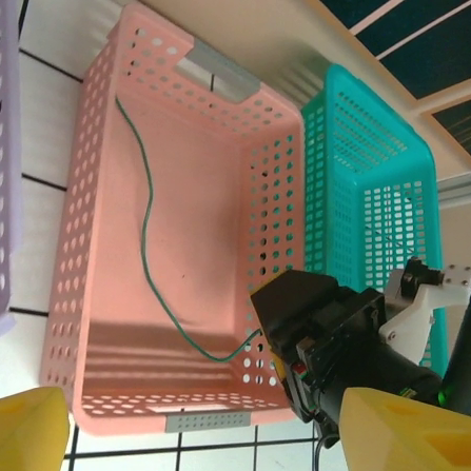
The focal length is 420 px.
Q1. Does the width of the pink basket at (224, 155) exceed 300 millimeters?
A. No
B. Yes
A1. A

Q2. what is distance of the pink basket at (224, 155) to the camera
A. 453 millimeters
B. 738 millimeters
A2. A

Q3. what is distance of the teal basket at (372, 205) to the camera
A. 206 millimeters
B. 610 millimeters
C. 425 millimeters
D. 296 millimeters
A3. B

